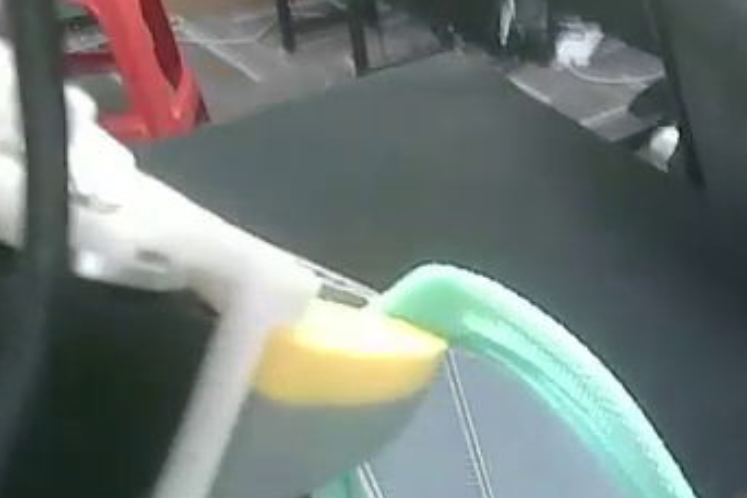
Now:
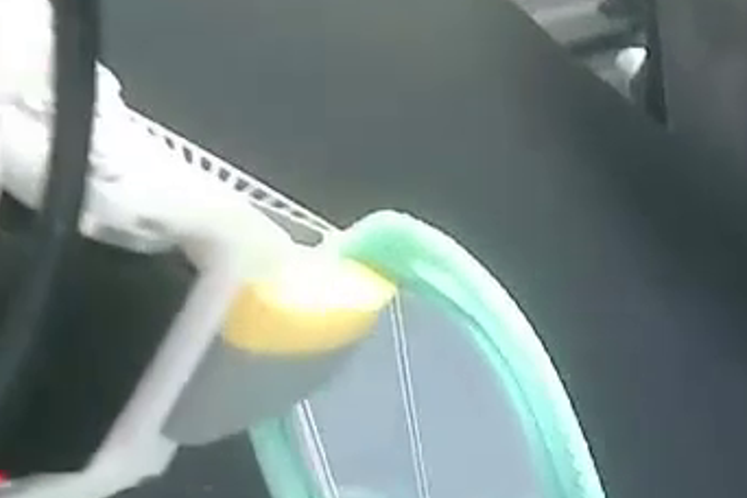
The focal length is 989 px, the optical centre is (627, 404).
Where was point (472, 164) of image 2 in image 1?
[521, 255]
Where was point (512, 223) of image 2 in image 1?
[566, 305]
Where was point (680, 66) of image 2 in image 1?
[714, 134]
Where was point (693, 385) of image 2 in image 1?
out of view
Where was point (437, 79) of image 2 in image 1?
[478, 182]
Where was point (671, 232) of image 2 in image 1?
[727, 289]
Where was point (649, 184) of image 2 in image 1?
[699, 246]
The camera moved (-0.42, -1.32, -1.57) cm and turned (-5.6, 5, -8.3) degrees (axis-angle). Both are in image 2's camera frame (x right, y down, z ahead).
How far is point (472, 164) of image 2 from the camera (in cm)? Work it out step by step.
Match in image 1: (521, 255)
Lens distortion: small
Without the rotation = (521, 255) rotated by (5.6, -5, 8.3) degrees = (460, 131)
Shift in y = 131 - 164 = -33 px
Pixels from centre = 131 - 404 = -273 px
Depth = (focal length * move down - pixels from centre * move ahead) / shift = (989 * (-1.32) - (-273) * (-1.57)) / (-33) = (-1305.48 - 428.61) / (-33) = -1734.09 / (-33) = 52.5 cm
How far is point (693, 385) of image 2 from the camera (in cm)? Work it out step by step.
Match in image 1: out of view, so can't triangulate
Depth by eye ≈ 45.6 cm
